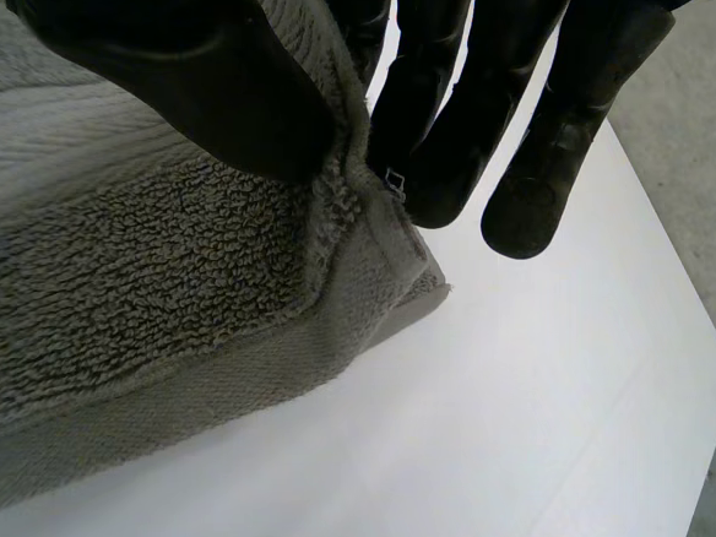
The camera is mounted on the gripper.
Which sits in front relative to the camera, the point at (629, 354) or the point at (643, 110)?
point at (629, 354)
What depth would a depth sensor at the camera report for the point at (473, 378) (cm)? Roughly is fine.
33
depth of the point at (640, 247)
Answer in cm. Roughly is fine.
54
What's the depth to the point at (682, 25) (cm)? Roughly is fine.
52
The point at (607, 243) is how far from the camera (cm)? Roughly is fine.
50
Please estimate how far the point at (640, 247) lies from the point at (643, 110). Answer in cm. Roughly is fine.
17
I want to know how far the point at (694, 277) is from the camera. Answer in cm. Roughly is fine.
59
